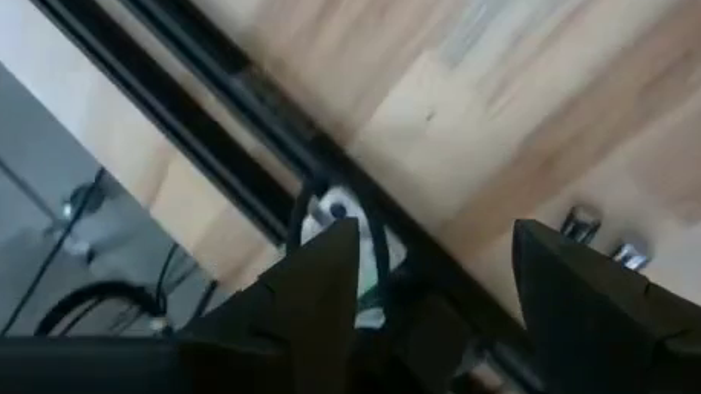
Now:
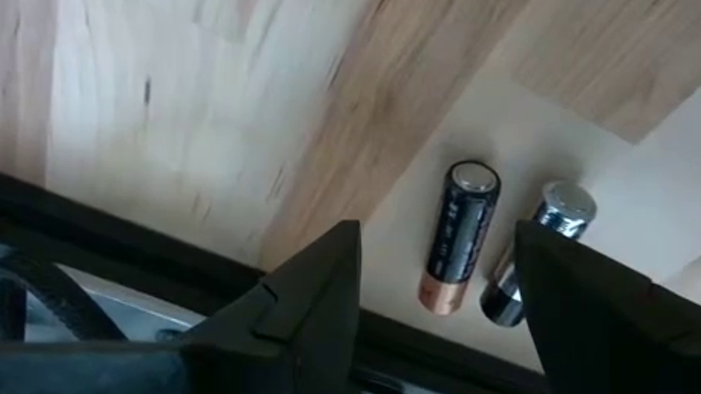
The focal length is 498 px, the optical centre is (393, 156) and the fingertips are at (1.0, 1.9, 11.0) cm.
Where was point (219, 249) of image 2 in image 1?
[417, 215]
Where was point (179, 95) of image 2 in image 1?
[445, 124]
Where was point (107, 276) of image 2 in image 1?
[363, 205]
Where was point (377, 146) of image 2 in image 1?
[536, 183]
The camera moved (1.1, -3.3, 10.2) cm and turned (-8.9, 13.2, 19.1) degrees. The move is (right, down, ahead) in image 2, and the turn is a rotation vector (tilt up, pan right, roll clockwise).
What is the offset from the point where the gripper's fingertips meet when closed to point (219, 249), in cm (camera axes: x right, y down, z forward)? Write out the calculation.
Same point in image 1: (417, 215)
Lens distortion: small
With the camera's turn undone = (417, 215) rotated by (8.9, -13.2, -19.1) degrees = (309, 147)
Disparity in y = 147 - 249 = -102 px
Pixels from centre = 147 - 156 = -9 px
Depth = (focal length * move down - pixels from centre * move ahead) / disparity = (498 * (-3.3) - (-9) * 10.2) / (-102) = (-1643.4 - (-91.8)) / (-102) = -1551.6 / (-102) = 15.2 cm
Right of the camera = (x - centre x) * depth / focal length = (219 - 393) * 15.2 / 498 = -5.3 cm
Down from the camera = (y - centre y) * depth / focal length = (249 - 156) * 15.2 / 498 = 2.8 cm
From the fingertips = (right, down, depth) - fingertips = (-5.3, 2.8, 15.2) - (1.0, 1.9, 11.0) = (-6.3, 0.9, 4.2) cm
Between the fingers? no
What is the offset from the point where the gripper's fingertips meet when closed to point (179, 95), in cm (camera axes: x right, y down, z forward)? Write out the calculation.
Same point in image 1: (445, 124)
Lens distortion: small
With the camera's turn undone = (445, 124) rotated by (8.9, -13.2, -19.1) degrees = (305, 49)
Disparity in x = 305 - 179 = 126 px
Pixels from centre = 305 - 393 = -88 px
Depth = (focal length * move right - pixels from centre * move ahead) / disparity = (498 * 1.1 - (-88) * 10.2) / 126 = (547.8 - (-897.6)) / 126 = 1445.4 / 126 = 11.5 cm
Right of the camera = (x - centre x) * depth / focal length = (179 - 393) * 11.5 / 498 = -4.9 cm
Down from the camera = (y - centre y) * depth / focal length = (95 - 156) * 11.5 / 498 = -1.4 cm
From the fingertips = (right, down, depth) - fingertips = (-4.9, -1.4, 11.5) - (1.0, 1.9, 11.0) = (-5.9, -3.3, 0.5) cm
Between the fingers? no
